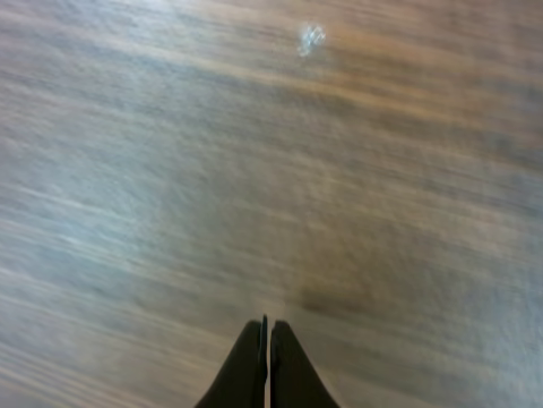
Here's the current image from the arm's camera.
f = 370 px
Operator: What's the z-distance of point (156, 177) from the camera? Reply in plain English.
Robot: Roughly 9.9 cm.
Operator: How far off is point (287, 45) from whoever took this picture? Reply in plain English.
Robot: 8.0 cm.
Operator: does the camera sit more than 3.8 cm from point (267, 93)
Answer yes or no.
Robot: yes
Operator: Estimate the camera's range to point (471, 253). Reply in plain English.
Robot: Maybe 9.0 cm.
